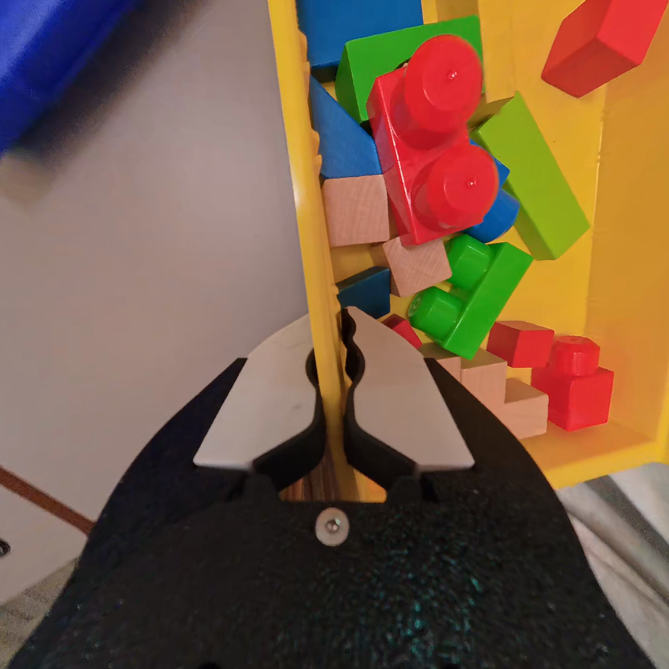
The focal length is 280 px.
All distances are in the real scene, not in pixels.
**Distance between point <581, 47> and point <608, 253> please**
114 mm.

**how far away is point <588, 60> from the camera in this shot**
140 mm.

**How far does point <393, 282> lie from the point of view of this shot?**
144 mm.

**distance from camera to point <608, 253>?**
182 mm.

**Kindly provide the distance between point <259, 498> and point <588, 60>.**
236 mm.

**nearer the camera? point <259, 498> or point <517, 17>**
Point <259, 498>.

